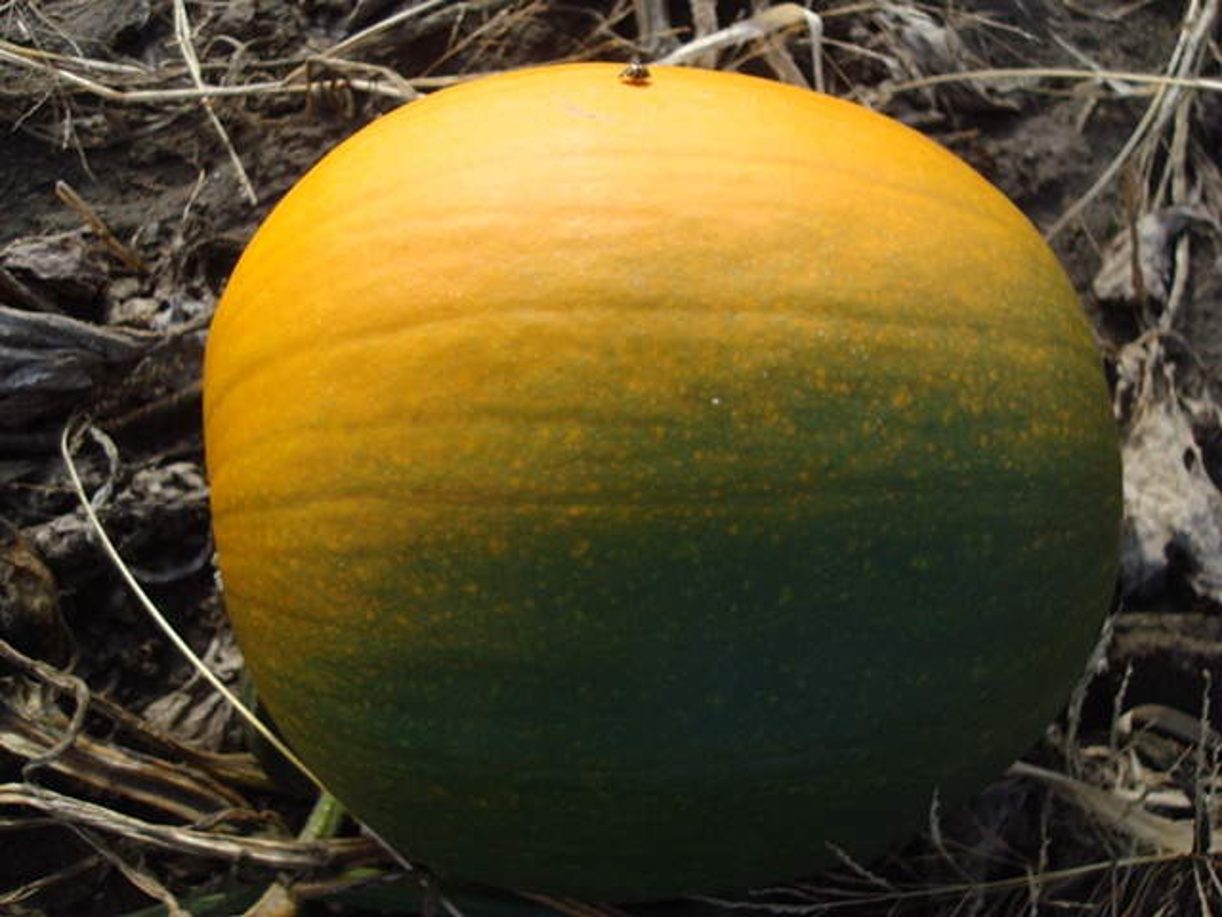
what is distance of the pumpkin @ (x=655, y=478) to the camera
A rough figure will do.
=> 38 cm
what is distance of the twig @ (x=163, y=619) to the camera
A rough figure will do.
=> 51 cm
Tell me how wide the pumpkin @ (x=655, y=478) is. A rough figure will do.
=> 21 cm
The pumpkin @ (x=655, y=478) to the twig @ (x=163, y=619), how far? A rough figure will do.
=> 20 cm
